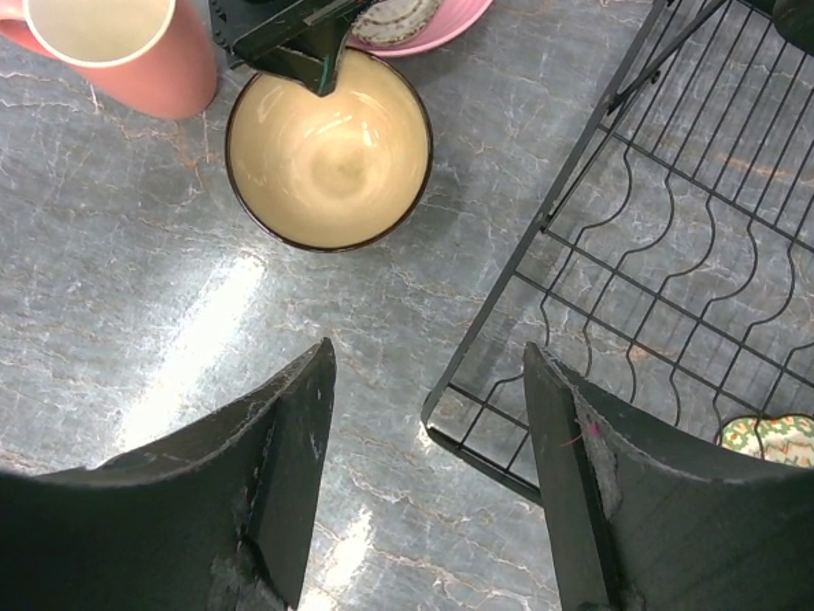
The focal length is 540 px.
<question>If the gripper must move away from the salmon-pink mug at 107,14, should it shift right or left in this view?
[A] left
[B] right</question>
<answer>B</answer>
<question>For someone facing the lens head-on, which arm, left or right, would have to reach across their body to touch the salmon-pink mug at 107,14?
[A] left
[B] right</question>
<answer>A</answer>
